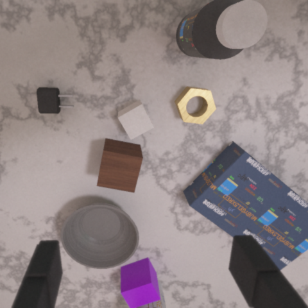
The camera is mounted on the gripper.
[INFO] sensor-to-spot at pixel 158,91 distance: 32 cm
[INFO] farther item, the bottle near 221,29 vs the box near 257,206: The box
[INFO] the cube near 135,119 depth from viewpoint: 30 cm
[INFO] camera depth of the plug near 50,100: 30 cm
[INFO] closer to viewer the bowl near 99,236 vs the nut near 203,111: The nut
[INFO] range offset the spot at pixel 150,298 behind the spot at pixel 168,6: 9 cm
